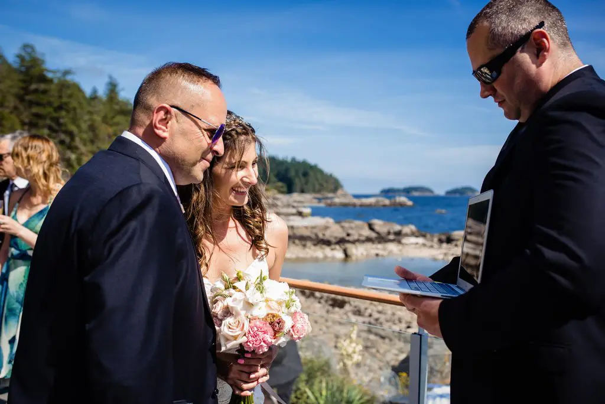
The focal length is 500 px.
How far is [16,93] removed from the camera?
45.3 m

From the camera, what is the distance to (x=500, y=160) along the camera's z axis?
1.78 meters

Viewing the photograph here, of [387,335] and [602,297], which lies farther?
[387,335]

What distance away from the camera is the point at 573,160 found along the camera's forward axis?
4.64 feet

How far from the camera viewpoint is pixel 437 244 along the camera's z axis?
47.8m

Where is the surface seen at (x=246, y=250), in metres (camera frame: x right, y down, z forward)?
(-0.33, 0.29, 2.97)

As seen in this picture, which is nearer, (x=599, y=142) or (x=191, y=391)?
(x=599, y=142)

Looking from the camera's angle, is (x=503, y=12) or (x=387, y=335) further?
(x=387, y=335)

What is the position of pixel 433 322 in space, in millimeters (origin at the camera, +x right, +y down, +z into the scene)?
(450, 413, 1714)

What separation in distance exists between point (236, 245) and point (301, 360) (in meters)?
1.47

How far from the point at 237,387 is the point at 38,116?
50.6 metres

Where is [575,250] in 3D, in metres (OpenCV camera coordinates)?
(0.75, 0.13, 1.38)

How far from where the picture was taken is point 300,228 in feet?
162

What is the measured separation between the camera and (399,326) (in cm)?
1360

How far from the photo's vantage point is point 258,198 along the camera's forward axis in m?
3.18

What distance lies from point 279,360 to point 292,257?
1461 inches

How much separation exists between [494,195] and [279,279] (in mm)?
1782

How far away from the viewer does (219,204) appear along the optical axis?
9.84 feet

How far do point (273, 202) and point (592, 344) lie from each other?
222cm

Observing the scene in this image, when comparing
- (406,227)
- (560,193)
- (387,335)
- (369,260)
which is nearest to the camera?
(560,193)

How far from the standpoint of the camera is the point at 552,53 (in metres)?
1.68

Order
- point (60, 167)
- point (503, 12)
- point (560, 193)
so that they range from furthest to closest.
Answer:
point (60, 167)
point (503, 12)
point (560, 193)

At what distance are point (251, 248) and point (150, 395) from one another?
154 cm
